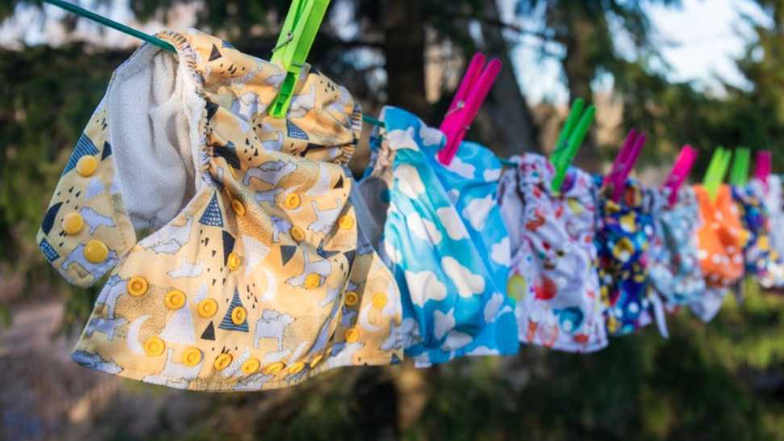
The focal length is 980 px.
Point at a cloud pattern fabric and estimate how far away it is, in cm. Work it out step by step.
Position in the image: (436, 247)
Opposite edges: (388, 107), (473, 354)
Span in pixels = √((473 − 388)² + (354 − 107)²) = 261 px
Physical span ≈ 16.1 cm
Distance = focal length × physical span ÷ span in pixels = 980 × 16.1 ÷ 261 = 60.5 cm
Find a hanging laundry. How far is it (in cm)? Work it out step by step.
Position in the image: (218, 228)
Opposite edges: (128, 60), (302, 380)
Span in pixels = √((302 − 128)² + (380 − 60)²) = 364 px
Physical span ≈ 18.5 cm
Distance = focal length × physical span ÷ span in pixels = 980 × 18.5 ÷ 364 = 49.8 cm
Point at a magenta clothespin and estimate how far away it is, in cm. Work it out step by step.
Position in the image: (467, 103)
Opposite edges: (440, 161), (494, 58)
Span in pixels = √((494 − 440)² + (161 − 58)²) = 116 px
Physical span ≈ 7.6 cm
Distance = focal length × physical span ÷ span in pixels = 980 × 7.6 ÷ 116 = 64.2 cm
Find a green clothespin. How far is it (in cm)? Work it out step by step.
Position in the image: (570, 140)
Opposite edges: (552, 191), (584, 102)
Span in pixels = √((584 − 552)² + (191 − 102)²) = 95 px
Physical span ≈ 7.0 cm
Distance = focal length × physical span ÷ span in pixels = 980 × 7.0 ÷ 95 = 72.2 cm
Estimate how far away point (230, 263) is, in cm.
49.8
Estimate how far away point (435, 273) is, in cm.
59.3
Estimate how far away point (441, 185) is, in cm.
62.3
